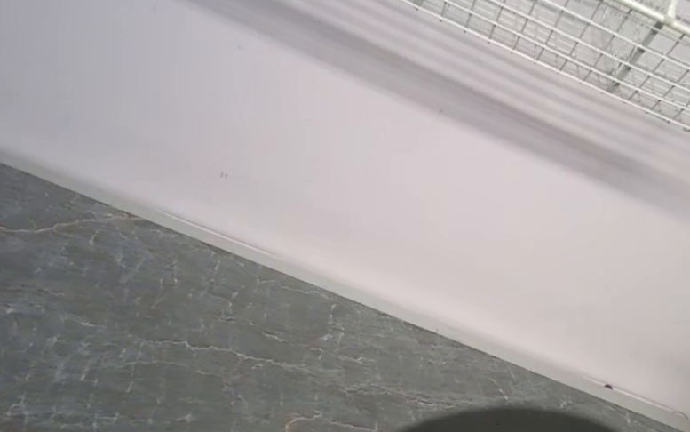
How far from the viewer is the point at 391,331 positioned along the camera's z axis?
51.6 centimetres

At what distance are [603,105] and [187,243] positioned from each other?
0.36m

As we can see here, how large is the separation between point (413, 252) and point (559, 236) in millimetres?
132

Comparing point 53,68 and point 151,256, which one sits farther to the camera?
point 53,68

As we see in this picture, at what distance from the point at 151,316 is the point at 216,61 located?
19.2 centimetres

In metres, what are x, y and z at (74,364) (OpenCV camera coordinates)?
(-0.168, 0.092, 0.425)

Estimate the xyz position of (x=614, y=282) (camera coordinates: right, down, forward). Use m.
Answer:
(0.241, 0.053, 0.496)

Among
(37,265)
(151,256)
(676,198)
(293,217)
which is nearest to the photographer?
(676,198)

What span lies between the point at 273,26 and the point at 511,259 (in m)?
0.26

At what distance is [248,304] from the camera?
0.50 metres

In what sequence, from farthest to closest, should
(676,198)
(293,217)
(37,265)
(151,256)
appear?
(293,217)
(151,256)
(37,265)
(676,198)

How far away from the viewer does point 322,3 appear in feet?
1.57

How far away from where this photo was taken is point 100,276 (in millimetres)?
494

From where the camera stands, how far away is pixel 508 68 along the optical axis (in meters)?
0.46

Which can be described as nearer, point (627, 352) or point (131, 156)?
point (627, 352)

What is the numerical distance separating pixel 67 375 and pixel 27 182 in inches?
7.93

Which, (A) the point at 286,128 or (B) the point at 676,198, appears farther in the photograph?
(A) the point at 286,128

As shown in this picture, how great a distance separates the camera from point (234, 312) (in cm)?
49.4

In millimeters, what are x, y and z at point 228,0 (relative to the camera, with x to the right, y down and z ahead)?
(-78, -145, 501)

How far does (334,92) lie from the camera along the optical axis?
50.6 cm

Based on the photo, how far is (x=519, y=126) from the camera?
18.49 inches

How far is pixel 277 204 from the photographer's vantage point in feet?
1.84

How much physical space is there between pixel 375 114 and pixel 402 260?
0.12 metres
